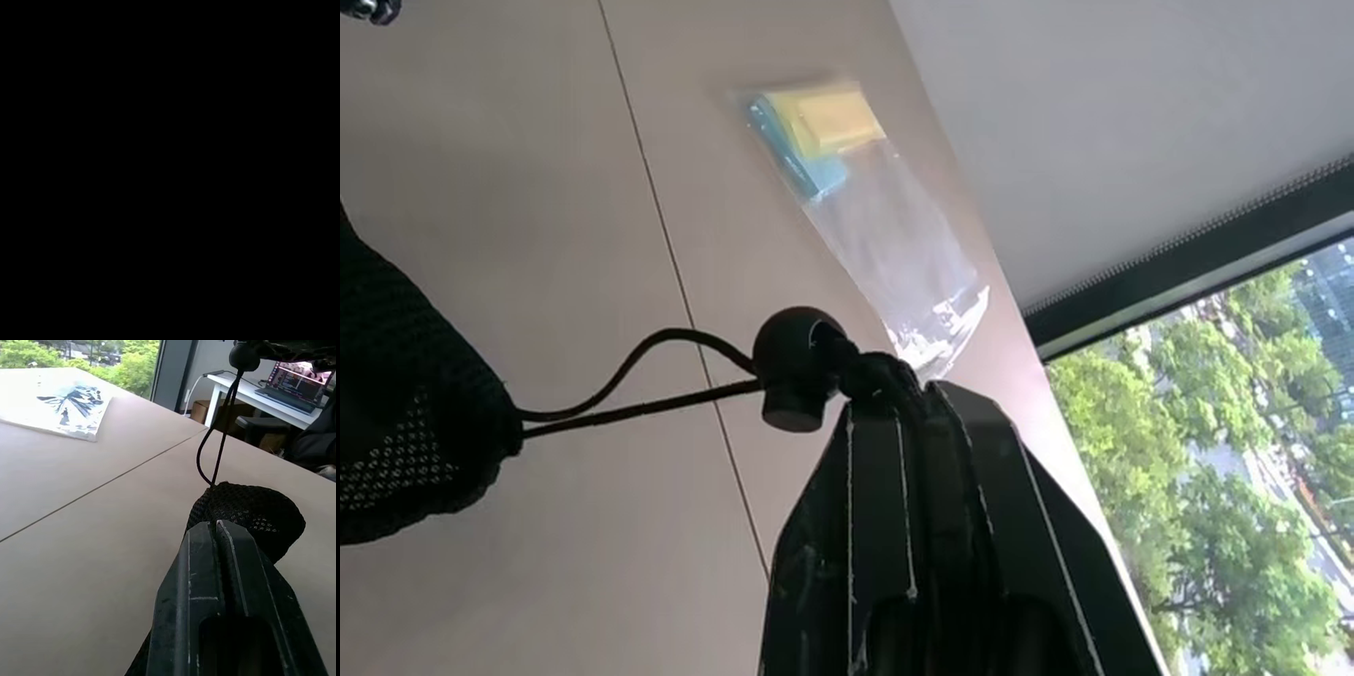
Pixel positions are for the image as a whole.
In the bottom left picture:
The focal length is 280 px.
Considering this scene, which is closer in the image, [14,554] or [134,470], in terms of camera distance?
[14,554]

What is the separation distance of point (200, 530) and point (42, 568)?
17.6 cm

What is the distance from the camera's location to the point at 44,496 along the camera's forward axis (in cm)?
28.5

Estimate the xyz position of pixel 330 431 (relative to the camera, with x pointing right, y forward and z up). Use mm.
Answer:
(519, 848, 244)

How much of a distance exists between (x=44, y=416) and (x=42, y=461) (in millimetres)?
125

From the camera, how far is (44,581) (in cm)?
20.8

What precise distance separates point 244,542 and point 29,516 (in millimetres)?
236

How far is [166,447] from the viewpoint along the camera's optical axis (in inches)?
18.07

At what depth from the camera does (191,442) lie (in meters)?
0.51

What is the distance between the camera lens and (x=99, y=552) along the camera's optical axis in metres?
0.24

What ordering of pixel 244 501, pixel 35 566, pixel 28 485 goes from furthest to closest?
pixel 28 485, pixel 35 566, pixel 244 501

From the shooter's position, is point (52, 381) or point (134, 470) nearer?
point (134, 470)

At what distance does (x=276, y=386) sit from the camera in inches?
55.67

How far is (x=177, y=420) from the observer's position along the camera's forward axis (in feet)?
1.93

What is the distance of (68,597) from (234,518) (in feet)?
0.44

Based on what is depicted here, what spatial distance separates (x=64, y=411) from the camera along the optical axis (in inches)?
17.94

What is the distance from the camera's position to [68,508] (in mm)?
279

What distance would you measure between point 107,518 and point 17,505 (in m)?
0.08

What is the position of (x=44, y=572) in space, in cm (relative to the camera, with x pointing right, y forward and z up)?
(-9.2, 21.4, -4.9)

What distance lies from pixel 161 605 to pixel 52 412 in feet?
1.49

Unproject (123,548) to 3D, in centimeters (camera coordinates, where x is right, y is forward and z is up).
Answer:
(-3.9, 25.1, -3.7)

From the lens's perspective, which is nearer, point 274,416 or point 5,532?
point 5,532

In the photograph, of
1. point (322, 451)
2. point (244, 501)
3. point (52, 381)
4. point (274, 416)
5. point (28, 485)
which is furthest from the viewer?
point (274, 416)
